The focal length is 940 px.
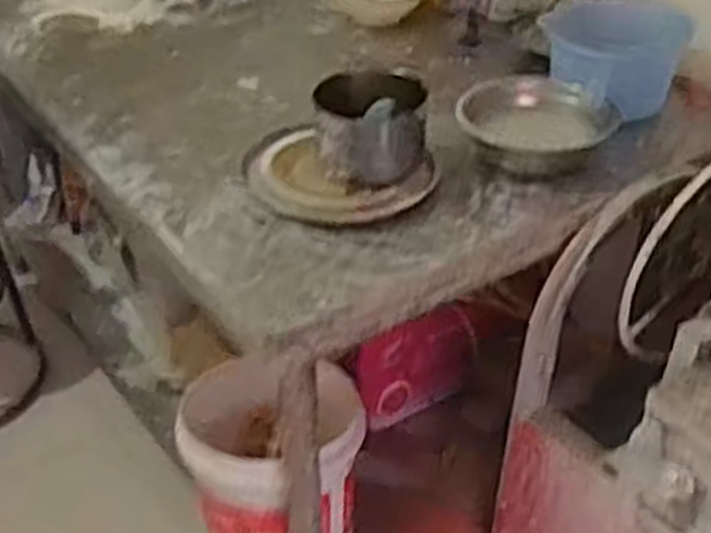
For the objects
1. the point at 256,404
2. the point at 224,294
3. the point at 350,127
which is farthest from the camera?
the point at 256,404

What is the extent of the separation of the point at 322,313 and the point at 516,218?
0.970ft

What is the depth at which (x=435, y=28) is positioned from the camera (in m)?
1.603

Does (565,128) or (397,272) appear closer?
(397,272)

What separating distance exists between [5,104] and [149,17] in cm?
75.8

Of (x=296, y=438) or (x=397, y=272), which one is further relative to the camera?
(x=296, y=438)

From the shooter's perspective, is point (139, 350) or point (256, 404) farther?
point (139, 350)

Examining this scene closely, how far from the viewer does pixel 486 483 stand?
5.109ft

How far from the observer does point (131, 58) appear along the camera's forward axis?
148.9 centimetres

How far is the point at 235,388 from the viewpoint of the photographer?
1.420 meters

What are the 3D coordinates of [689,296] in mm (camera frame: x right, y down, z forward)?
(414, 40, 1195)

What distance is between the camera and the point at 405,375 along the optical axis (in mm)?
1628

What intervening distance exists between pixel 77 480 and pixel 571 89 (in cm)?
127.4

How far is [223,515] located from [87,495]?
0.639 metres

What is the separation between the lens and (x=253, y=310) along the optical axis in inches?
38.94

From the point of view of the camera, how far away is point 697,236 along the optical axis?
1158mm

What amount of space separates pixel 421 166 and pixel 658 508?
49.7 cm

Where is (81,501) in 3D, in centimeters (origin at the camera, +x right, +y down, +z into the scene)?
(-56.5, 48.4, 186.6)

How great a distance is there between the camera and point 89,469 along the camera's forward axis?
190.9 cm

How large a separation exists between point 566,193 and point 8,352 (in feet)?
4.522

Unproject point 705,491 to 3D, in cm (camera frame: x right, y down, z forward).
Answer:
(38.3, 24.9, 103.4)

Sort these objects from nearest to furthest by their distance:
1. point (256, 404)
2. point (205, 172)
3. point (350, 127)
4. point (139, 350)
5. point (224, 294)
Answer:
point (224, 294) < point (350, 127) < point (205, 172) < point (256, 404) < point (139, 350)

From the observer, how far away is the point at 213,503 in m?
1.346
